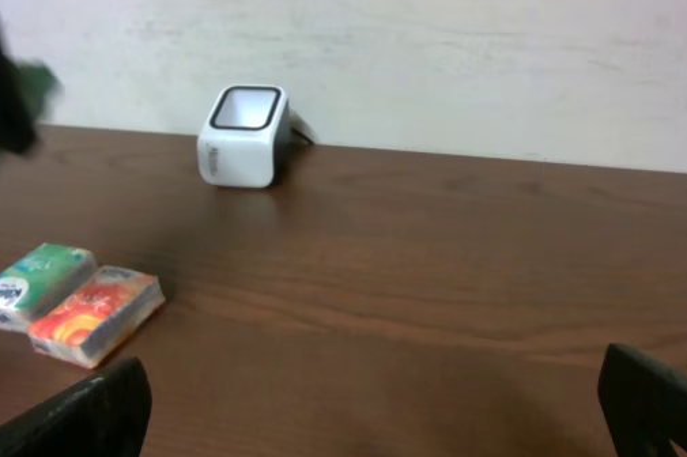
Question: Am I, at my fingertips, closer than 200 millimeters to the mint-green packet located at (36, 283)?
Answer: No.

